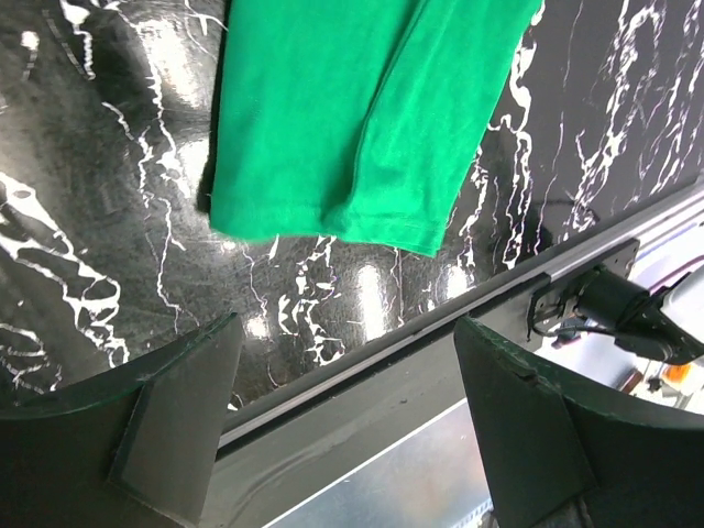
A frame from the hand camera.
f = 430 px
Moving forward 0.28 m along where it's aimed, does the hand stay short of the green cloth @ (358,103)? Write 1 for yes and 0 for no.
0

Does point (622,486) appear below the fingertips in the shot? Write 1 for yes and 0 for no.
1

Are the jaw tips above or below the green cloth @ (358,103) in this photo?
below

